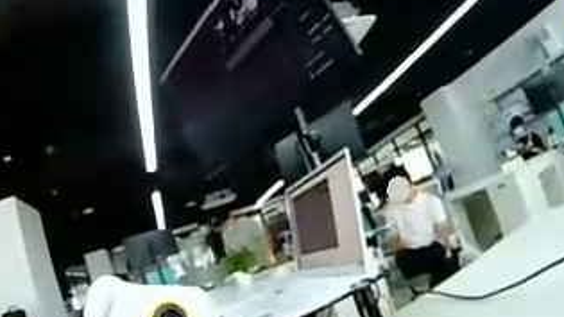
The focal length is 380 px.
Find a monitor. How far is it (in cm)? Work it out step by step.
Pixel: (323, 203)
Edge pixels: (318, 169), (332, 266)
Apparent size = sqrt((332 - 318)^2 + (266 - 169)^2) = 98 px
True size ≈ 21.4 cm
Distance = focal length * true size / apparent size = 380 * 21.4 / 98 = 83.0 cm
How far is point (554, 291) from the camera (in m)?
0.40
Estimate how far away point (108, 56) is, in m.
3.11
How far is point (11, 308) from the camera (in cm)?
343.7
